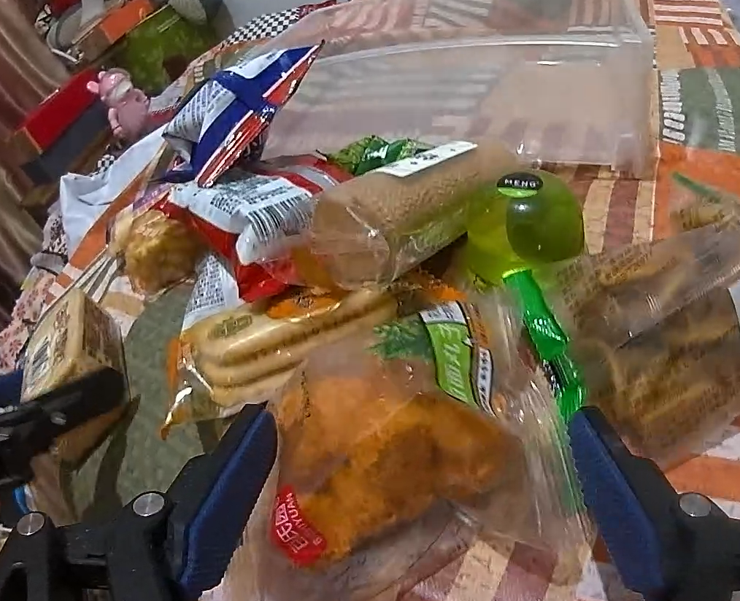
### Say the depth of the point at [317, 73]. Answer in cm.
~22.5 cm

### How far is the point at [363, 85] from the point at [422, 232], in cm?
~11.9 cm

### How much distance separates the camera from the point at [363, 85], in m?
~0.222 m

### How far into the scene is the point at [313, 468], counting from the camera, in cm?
~8.9 cm

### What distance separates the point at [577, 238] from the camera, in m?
~0.150 m

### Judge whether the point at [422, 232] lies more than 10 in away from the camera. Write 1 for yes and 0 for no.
0

